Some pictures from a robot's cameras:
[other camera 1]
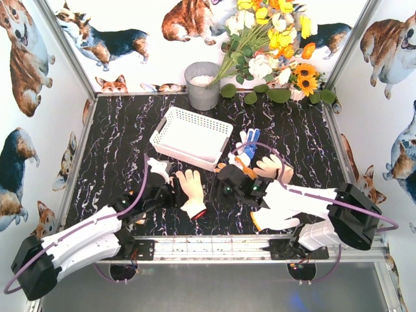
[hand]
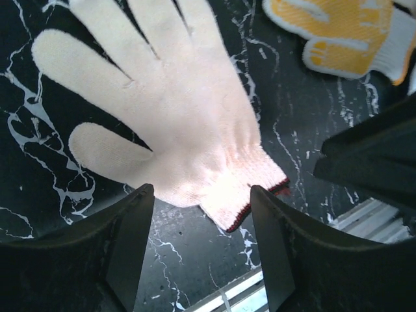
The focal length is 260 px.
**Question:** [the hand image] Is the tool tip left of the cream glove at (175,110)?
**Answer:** No.

